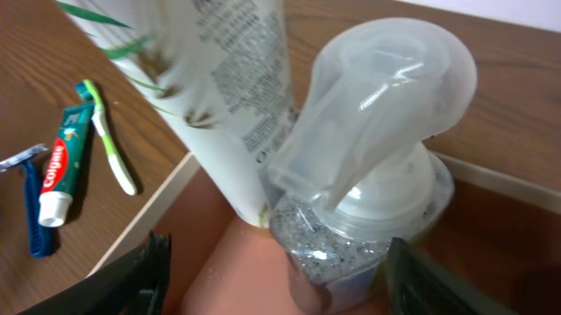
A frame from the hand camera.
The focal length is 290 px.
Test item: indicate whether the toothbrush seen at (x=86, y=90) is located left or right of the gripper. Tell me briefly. The toothbrush seen at (x=86, y=90)? left.
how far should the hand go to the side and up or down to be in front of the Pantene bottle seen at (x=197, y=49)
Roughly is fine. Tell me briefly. Slide 23 millimetres left and 65 millimetres up.
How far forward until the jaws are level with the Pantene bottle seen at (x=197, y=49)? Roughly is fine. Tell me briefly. About 14 millimetres along the axis.
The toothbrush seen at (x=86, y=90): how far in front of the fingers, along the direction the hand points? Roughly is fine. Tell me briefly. Around 245 millimetres forward.
